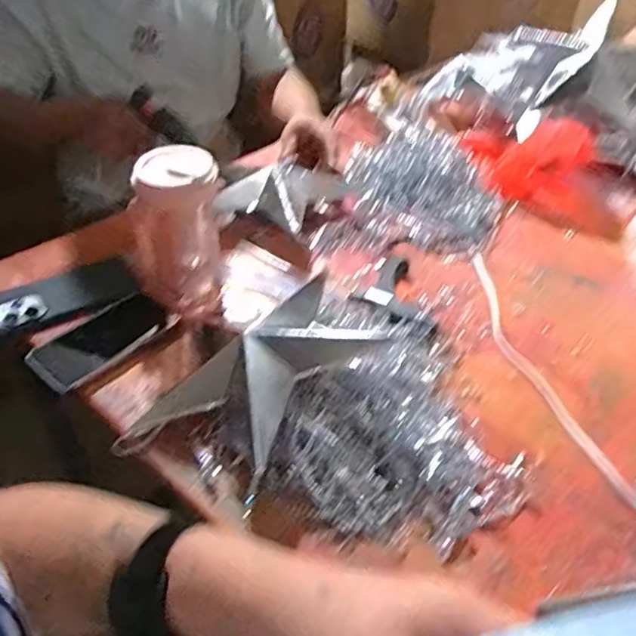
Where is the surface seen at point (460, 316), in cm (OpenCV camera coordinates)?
(16.6, -0.2, 70.1)

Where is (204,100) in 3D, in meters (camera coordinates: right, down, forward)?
(-0.228, -0.435, 1.209)

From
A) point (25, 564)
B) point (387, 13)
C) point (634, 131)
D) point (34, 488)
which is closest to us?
point (25, 564)

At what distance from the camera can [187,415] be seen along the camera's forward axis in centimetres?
56.9

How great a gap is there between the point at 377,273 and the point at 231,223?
239mm

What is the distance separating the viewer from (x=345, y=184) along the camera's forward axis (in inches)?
35.46

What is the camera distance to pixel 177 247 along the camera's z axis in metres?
0.669

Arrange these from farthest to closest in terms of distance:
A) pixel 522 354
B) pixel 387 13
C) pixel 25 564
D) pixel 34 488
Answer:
1. pixel 387 13
2. pixel 522 354
3. pixel 34 488
4. pixel 25 564

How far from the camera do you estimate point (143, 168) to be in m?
0.620

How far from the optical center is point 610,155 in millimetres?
917

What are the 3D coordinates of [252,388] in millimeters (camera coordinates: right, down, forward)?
(-57, 62, 526)

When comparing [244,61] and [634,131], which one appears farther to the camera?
[244,61]

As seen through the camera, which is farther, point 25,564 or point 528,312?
point 528,312

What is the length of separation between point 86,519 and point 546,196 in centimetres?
80.3

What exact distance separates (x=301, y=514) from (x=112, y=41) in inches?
38.18

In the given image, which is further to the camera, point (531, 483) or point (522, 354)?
point (522, 354)

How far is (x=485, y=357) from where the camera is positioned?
2.128 feet

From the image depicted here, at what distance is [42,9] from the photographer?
3.362 feet

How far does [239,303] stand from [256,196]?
174 mm

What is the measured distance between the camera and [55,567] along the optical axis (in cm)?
32.4

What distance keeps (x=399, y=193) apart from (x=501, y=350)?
1.087 feet

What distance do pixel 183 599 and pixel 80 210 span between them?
3.343 feet

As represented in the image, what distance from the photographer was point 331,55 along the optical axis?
2.284 metres
